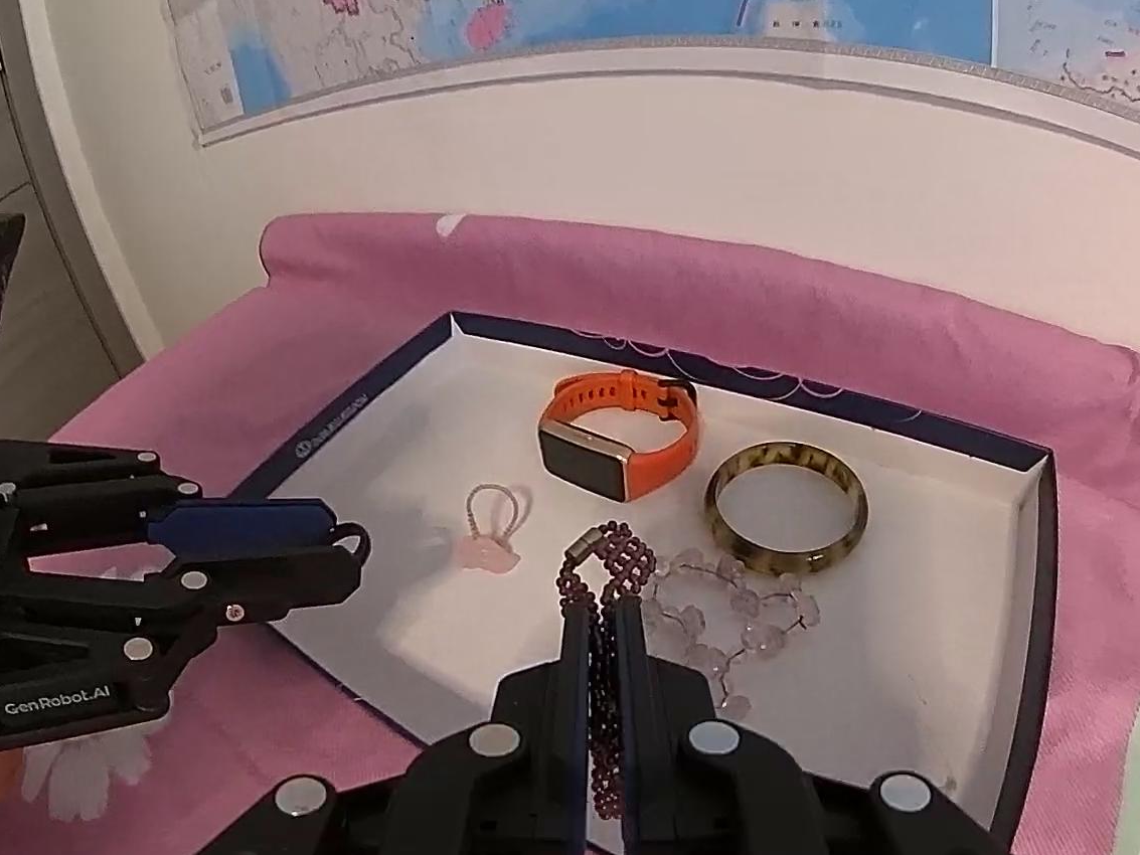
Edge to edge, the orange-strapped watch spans 6.3 cm.
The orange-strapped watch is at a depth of 23.9 cm.
